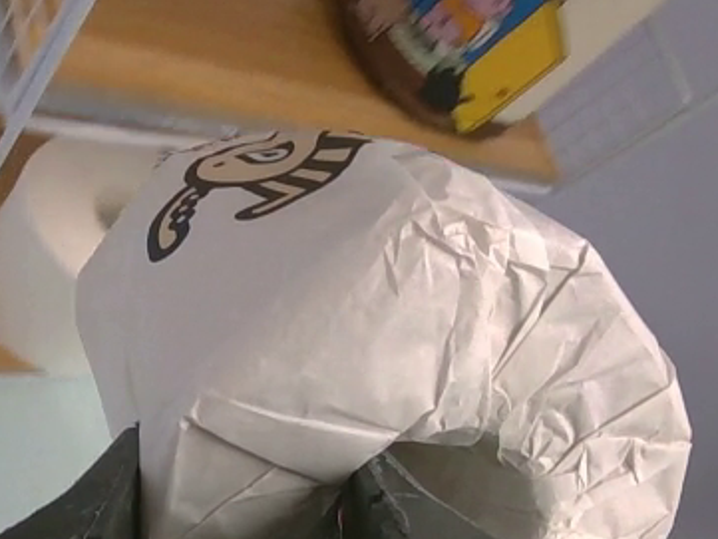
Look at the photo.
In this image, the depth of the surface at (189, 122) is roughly 284 millimetres.
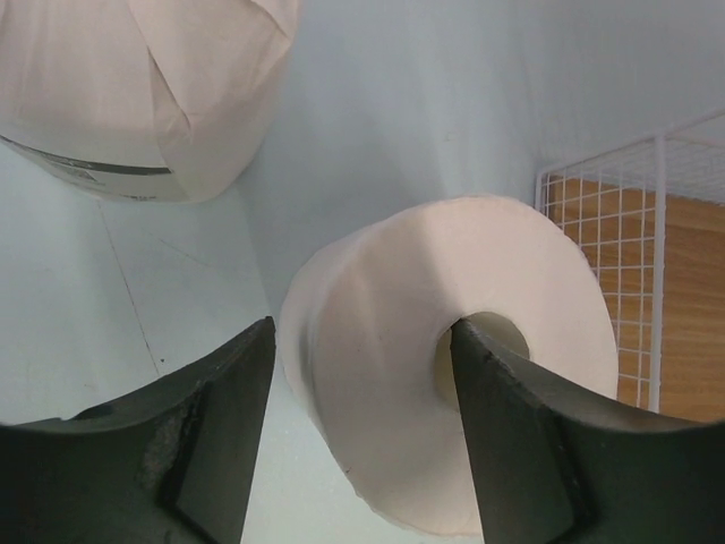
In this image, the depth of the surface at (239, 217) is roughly 215 millimetres.
